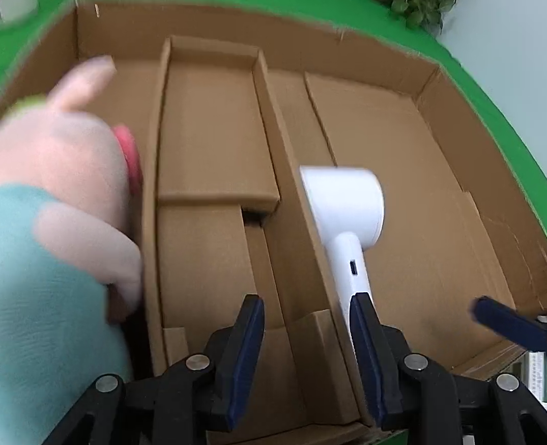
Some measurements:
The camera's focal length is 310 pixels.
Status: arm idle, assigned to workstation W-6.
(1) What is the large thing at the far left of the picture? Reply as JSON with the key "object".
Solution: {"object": "soft pink and light blue plush toy"}
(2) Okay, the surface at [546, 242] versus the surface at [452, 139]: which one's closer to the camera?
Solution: The surface at [546, 242]
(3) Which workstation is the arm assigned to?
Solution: The arm is assigned to workstation W-6.
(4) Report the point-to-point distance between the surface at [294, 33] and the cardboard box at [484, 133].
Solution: 242 mm
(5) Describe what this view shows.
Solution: The camera looks down into an open brown container split into sections by dividers, set on a green surface. Something soft in pink and light blue fills the left side, and a white item with a rounded head and a cylindrical part sits in a section to the right of the middle. Black gripper parts reach in from the bottom, and a blurry dark blue object is at the right edge.
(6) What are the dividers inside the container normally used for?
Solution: They keep the things inside separated from each other.
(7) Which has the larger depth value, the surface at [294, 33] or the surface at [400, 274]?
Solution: The surface at [294, 33]
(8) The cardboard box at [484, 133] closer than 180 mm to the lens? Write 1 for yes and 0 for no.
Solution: 0
